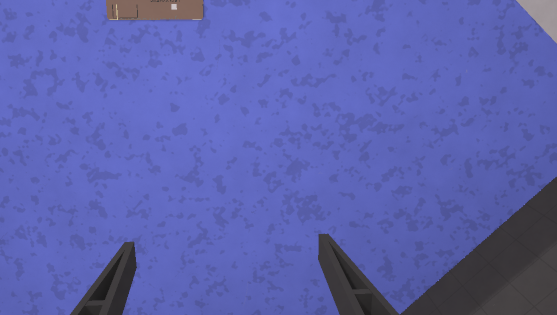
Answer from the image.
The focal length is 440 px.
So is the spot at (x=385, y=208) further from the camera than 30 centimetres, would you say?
yes
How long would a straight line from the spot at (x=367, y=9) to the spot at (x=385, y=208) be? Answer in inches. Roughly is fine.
8 inches
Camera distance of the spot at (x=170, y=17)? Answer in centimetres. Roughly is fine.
38 centimetres
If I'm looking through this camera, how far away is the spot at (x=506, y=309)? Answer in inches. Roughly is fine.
21 inches
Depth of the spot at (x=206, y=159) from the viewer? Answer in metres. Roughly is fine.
0.42 metres
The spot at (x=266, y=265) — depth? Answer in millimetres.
466 millimetres
